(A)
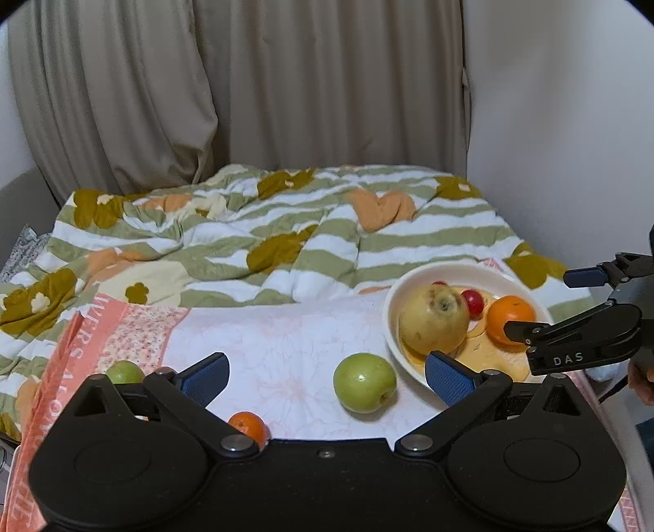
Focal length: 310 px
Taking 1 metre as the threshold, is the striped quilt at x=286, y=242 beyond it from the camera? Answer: No
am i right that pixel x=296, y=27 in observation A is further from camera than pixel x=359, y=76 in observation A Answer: No
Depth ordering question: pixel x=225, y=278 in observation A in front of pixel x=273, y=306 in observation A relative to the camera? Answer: No
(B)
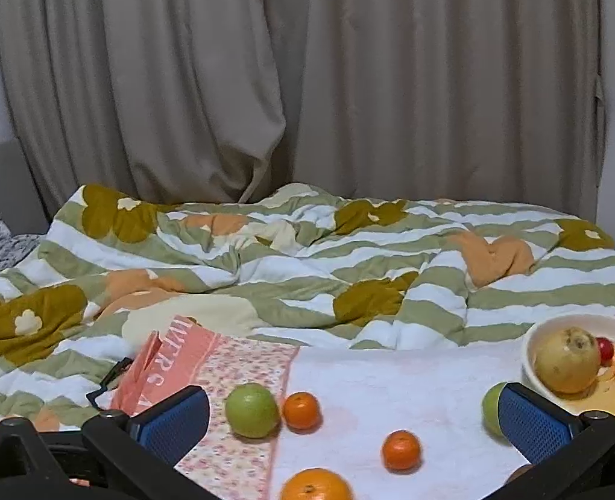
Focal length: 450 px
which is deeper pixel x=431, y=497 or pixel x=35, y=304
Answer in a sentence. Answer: Pixel x=35, y=304 sits farther back.
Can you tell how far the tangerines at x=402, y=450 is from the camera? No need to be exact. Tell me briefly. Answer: Looks like 0.35 metres.
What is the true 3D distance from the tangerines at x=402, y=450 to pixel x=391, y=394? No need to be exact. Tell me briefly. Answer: roughly 0.10 metres
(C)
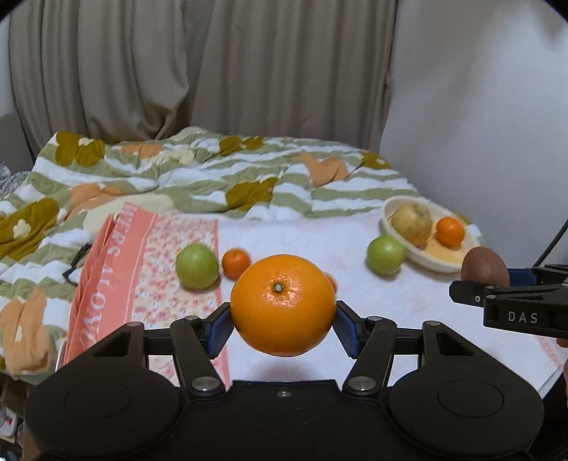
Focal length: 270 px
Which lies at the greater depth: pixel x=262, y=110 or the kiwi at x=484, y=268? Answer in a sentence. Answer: Pixel x=262, y=110 sits farther back.
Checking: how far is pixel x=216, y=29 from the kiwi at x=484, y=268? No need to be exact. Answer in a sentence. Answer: It's about 1.39 metres.
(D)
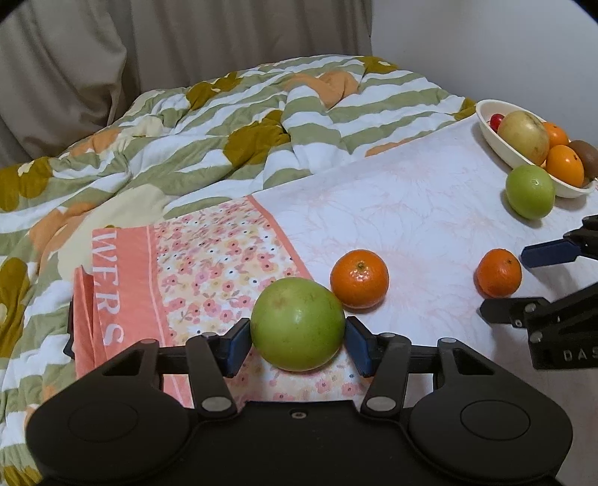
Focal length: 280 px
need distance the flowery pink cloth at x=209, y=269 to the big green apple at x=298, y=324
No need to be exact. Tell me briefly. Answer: Looks like 0.10 metres.
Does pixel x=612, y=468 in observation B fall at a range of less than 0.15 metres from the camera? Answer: Yes
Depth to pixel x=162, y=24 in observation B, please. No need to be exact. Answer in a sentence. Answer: That's 1.28 metres.
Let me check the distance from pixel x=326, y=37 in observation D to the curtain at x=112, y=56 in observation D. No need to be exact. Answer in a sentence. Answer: I'd say 1.01 metres.
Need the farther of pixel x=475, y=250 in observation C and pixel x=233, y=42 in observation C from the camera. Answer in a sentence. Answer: Pixel x=233, y=42 in observation C is more distant.
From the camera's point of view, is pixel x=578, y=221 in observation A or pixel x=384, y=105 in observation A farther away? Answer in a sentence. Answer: Pixel x=384, y=105 in observation A is deeper.
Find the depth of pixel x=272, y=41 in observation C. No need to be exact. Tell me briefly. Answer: Close to 1.06 metres.
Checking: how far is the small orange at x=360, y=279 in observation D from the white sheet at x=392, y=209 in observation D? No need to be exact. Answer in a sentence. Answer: It's about 0.09 metres.
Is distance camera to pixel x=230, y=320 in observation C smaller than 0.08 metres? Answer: No
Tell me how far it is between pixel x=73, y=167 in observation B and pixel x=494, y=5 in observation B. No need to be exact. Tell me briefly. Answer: Roughly 1.59 metres.
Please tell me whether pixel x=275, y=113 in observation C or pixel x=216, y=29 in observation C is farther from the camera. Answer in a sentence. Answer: Pixel x=275, y=113 in observation C is more distant.
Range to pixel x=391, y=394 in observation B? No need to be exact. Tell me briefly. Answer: Depth: 0.45 metres.
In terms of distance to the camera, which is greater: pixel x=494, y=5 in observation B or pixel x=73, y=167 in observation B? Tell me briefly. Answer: pixel x=73, y=167 in observation B
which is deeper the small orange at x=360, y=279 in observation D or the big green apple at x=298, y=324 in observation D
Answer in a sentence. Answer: The small orange is the more distant one.
